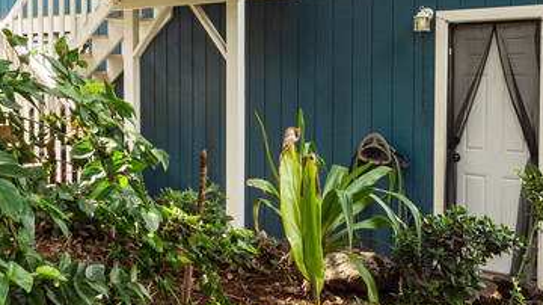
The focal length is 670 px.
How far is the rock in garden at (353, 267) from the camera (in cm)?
353.7
